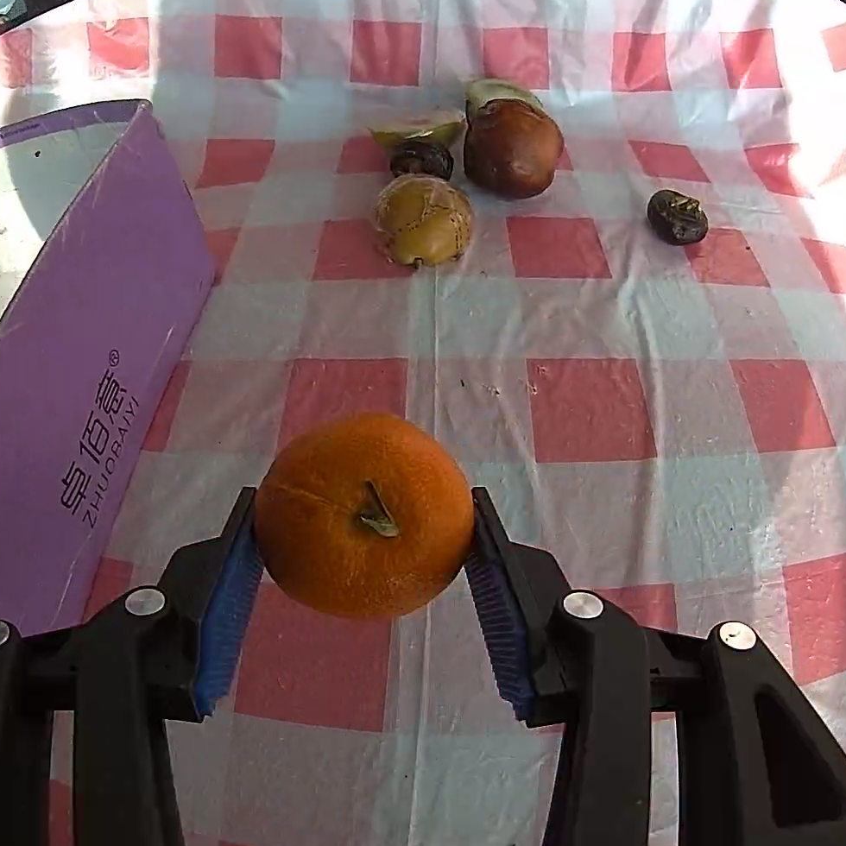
To pick up the orange @ 362,509, how wide is it across?
4 cm

Let me know the depth of the orange @ 362,509.
9 cm

